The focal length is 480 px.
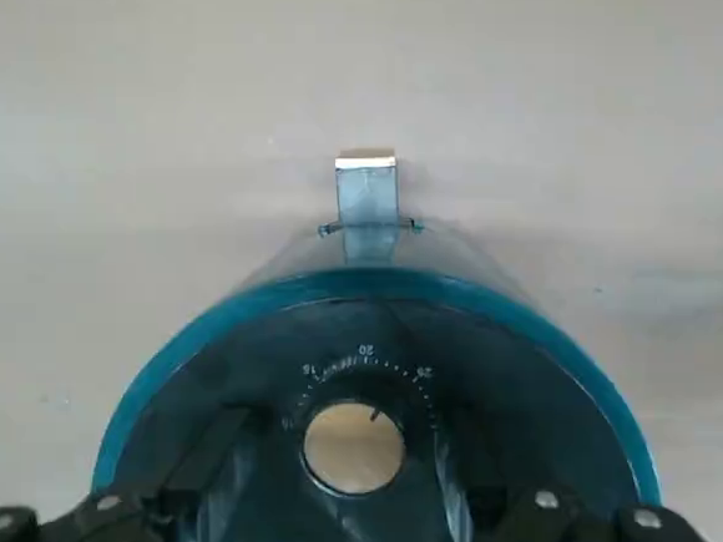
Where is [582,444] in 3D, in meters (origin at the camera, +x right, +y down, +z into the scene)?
(0.075, 0.059, 0.161)

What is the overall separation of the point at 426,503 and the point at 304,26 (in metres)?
0.368

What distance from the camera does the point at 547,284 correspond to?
412 millimetres

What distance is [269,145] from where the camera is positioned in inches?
16.16

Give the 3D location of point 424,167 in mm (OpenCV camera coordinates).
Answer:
(53, -87, 404)

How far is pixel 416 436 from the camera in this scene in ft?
0.532

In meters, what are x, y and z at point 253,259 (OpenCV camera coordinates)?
(-0.094, -0.010, 0.427)

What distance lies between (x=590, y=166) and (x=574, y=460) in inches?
11.88

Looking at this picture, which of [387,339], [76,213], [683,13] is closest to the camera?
[387,339]

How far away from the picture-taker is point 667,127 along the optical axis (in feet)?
1.261

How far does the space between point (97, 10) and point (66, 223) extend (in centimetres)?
18.2

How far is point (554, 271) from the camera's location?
1.345 ft

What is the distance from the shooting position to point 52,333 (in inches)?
17.80

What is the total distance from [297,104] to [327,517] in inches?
12.91

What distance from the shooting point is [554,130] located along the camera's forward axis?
15.42 inches

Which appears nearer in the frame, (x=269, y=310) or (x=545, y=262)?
(x=269, y=310)

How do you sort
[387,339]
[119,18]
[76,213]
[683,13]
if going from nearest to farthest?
[387,339] → [683,13] → [119,18] → [76,213]

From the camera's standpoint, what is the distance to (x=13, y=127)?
424 millimetres

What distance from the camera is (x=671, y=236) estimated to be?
39.8 cm

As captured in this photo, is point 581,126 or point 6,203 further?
point 6,203

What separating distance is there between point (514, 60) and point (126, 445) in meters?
0.378

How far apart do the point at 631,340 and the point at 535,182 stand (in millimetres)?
165

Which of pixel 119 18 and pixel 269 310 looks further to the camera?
pixel 119 18
